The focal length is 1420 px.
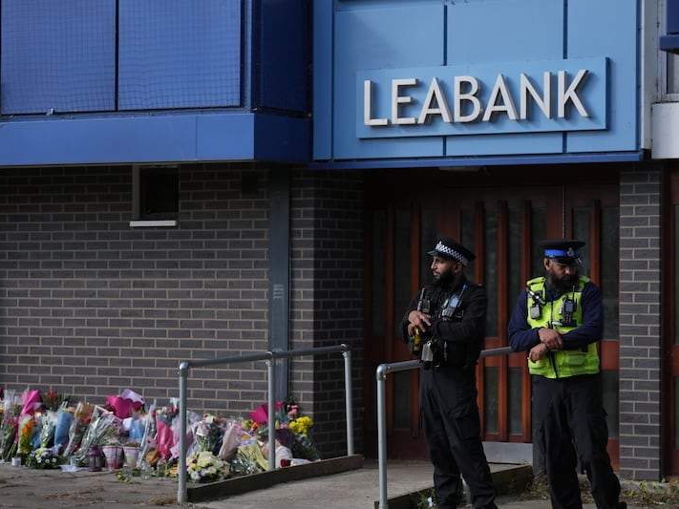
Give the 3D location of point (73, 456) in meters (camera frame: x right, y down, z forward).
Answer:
(-2.22, 1.68, 11.83)

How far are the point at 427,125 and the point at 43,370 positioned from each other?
430cm

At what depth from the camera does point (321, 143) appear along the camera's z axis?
11.8 m

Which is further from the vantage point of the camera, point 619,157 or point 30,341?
point 30,341

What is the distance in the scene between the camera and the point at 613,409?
455 inches

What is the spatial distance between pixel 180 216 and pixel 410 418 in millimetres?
2681

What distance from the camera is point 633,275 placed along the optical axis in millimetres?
10877

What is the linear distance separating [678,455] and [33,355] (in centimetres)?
583

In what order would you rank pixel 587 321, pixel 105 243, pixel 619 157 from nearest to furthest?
pixel 587 321 → pixel 619 157 → pixel 105 243

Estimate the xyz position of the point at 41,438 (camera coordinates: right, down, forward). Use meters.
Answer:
(-2.51, 1.55, 11.98)

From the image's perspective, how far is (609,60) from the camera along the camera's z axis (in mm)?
10806

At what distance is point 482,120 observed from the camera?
11216 millimetres

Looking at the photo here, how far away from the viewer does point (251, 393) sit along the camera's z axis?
39.6 ft

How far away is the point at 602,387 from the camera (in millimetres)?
11564

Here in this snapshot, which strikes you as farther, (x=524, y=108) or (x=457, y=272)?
(x=524, y=108)

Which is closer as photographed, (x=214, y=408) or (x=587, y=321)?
(x=587, y=321)

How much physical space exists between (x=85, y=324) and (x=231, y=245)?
65.5 inches

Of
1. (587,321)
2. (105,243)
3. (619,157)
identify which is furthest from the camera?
(105,243)

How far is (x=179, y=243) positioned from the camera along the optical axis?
40.7 ft

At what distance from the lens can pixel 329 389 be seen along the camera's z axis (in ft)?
39.6

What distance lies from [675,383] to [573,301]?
270 centimetres

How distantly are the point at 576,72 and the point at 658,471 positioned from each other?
3.10 meters

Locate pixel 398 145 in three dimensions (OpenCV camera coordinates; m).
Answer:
(0.48, -0.88, 11.53)
